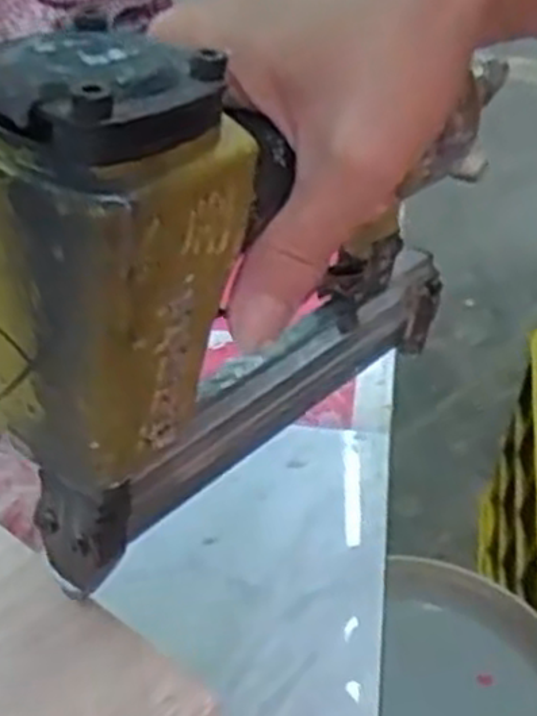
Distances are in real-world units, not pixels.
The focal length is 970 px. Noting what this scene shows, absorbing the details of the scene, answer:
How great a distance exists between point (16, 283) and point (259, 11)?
10.2cm

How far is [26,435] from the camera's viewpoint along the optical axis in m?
0.248

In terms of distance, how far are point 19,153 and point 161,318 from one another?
4.9 cm

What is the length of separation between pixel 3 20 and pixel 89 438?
0.790 m

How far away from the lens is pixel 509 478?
1218 millimetres

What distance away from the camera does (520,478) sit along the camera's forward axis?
3.815 ft

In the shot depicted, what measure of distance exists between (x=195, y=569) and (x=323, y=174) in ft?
0.741

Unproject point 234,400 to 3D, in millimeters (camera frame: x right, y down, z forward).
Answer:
(-12, 15, 331)

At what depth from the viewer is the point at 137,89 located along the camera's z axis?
8.13 inches

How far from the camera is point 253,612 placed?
42.0 cm

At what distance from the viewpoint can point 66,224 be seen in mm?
201

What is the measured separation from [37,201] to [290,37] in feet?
0.313

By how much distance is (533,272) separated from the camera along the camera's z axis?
1906 millimetres

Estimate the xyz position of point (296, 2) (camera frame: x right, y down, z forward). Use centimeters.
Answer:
(0.6, -9.1, 26.7)

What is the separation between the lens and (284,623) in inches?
16.33

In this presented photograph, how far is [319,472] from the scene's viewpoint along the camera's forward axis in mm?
485

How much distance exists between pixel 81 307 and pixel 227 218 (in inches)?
1.70

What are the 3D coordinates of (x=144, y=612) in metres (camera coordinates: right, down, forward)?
(-0.054, 0.112, 0.412)
